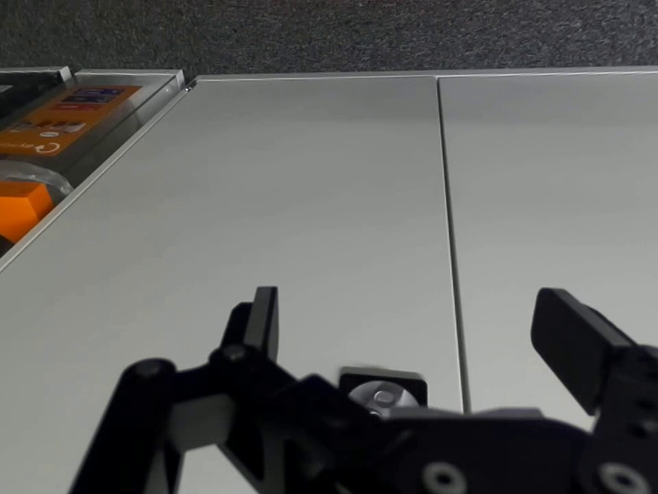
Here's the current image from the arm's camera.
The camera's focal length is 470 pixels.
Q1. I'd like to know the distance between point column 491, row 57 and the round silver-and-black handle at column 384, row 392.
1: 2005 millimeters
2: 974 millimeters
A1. 2

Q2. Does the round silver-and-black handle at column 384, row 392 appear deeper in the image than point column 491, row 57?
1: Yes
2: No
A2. 2

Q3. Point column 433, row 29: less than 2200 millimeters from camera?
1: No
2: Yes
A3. 2

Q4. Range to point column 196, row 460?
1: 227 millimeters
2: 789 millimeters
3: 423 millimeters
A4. 3

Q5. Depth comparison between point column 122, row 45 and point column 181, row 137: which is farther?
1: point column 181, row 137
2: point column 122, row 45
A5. 2

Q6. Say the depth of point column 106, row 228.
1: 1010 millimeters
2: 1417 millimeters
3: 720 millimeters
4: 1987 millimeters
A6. 3

